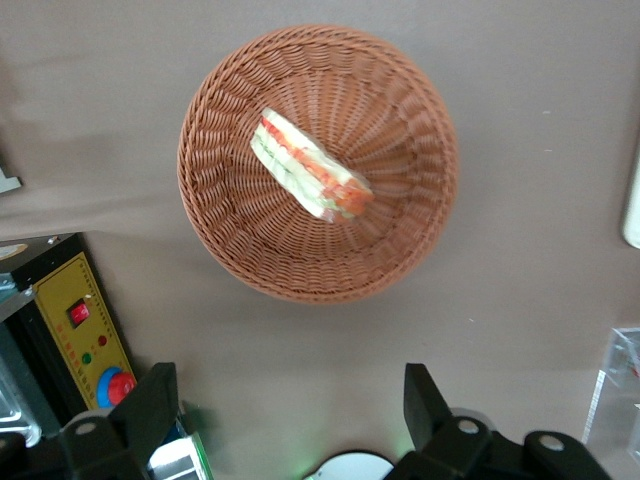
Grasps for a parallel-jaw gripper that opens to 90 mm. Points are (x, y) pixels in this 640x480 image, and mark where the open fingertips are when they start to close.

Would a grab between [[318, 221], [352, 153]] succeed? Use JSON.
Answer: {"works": true}

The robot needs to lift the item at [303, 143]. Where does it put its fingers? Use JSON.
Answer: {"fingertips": [[296, 207], [328, 145]]}

